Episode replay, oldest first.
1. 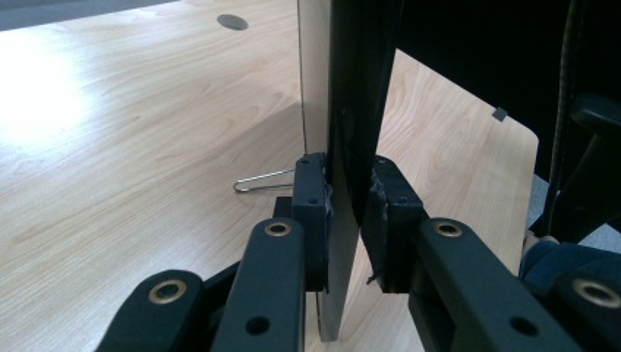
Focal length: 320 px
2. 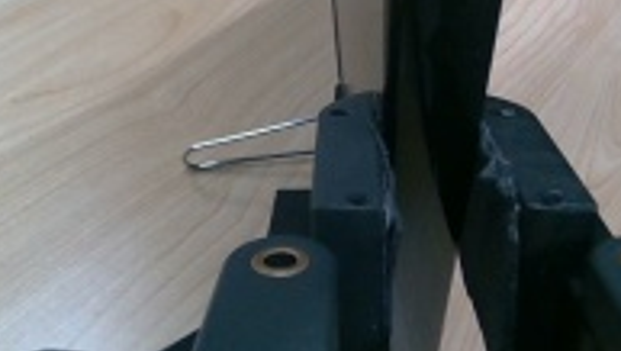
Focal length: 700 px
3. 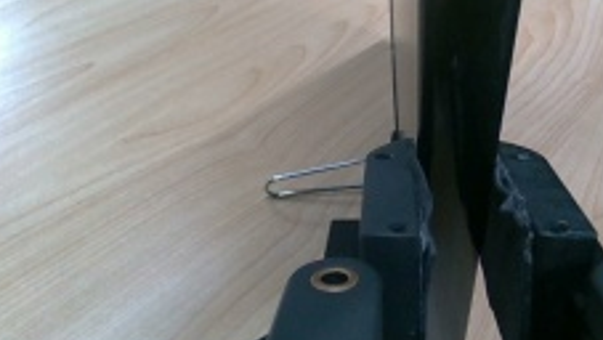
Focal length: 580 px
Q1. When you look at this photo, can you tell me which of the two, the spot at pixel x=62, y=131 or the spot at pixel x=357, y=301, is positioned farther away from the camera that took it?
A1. the spot at pixel x=62, y=131

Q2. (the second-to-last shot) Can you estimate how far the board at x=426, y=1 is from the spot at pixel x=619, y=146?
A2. 0.349 m

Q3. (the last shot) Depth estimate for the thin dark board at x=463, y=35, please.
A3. 0.075 m

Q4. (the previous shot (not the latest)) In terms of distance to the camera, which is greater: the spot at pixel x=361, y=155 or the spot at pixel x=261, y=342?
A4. the spot at pixel x=361, y=155

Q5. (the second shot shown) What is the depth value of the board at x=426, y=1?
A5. 0.078 m

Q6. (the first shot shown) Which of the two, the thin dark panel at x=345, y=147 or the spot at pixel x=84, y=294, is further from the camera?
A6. the spot at pixel x=84, y=294

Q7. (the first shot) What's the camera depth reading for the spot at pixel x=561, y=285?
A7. 0.060 m

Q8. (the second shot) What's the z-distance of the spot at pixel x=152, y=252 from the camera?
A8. 0.280 m

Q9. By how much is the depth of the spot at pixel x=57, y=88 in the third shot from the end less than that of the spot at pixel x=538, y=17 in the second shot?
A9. 0.125 m

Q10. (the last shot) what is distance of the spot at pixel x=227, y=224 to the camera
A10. 0.297 m

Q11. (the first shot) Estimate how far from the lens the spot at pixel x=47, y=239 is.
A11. 0.228 m

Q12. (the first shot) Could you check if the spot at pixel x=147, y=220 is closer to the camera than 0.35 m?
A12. yes

